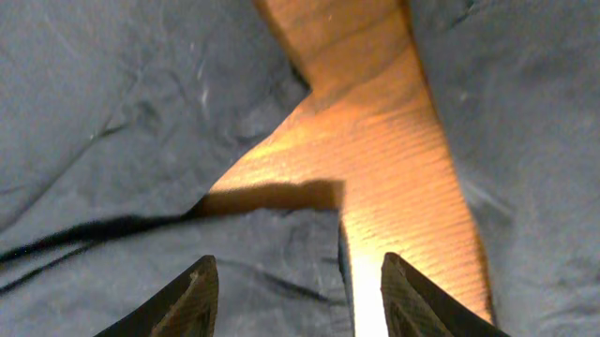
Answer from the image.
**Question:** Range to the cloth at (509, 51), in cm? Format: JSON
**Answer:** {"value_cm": 15.6}

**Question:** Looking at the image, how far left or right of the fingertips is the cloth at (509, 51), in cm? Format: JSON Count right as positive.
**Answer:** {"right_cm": 11.0}

